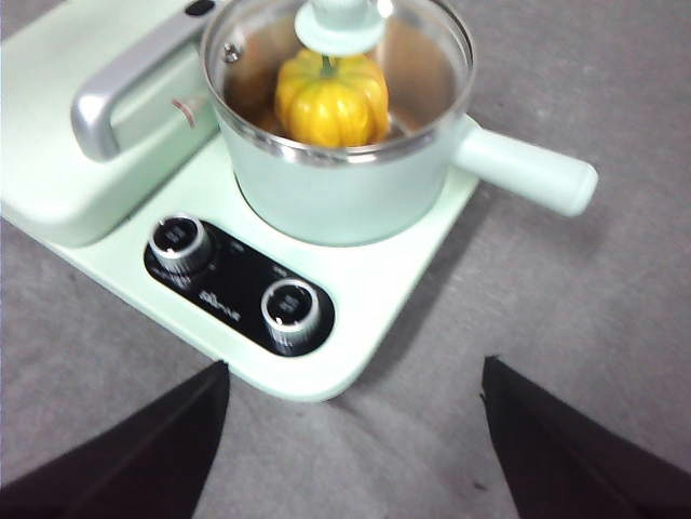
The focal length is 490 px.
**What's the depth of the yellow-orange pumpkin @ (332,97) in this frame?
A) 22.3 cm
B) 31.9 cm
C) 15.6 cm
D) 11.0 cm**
B

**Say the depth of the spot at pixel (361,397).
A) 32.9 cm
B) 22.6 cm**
A

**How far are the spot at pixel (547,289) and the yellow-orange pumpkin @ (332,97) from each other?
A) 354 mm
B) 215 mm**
B

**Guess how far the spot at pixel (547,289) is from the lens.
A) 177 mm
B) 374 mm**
B

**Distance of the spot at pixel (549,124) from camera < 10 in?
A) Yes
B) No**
B

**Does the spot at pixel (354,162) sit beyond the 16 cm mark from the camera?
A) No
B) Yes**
B

